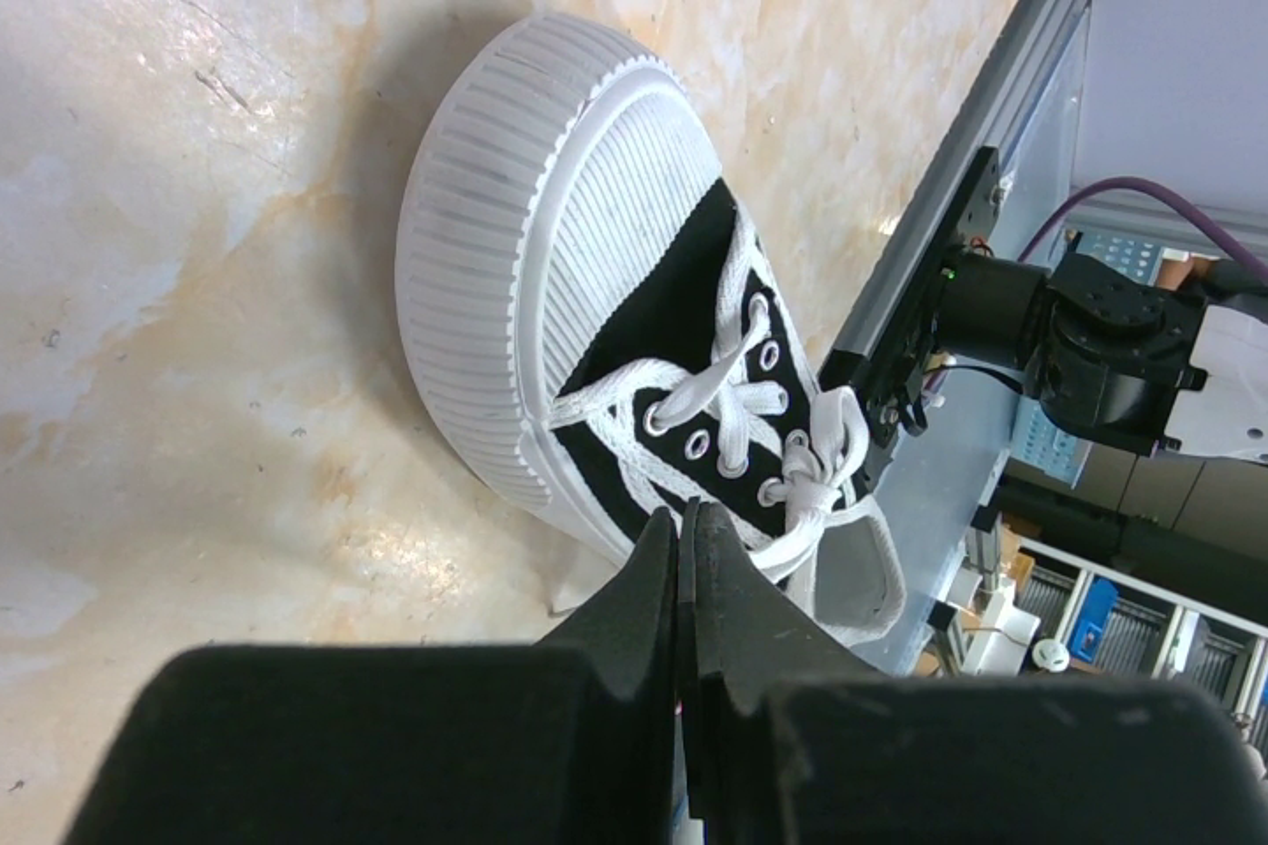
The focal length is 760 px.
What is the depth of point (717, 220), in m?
0.189
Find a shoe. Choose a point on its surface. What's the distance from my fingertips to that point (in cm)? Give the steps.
Where the fingertips would meet: at (693, 521), depth ≈ 14.9 cm
Shoe: at (615, 379), depth ≈ 17.4 cm
Forward = object depth - fingertip depth = 17.4 - 14.9 = 2.5 cm
Right of the fingertips ≈ -1.8 cm
Down from the fingertips ≈ -2.9 cm
Straight-line distance = √(forward² + right² + down²) = √(2.5² + (-1.8)² + (-2.9)²) = 4.2 cm
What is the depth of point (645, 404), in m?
0.186
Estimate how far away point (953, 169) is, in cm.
46.3
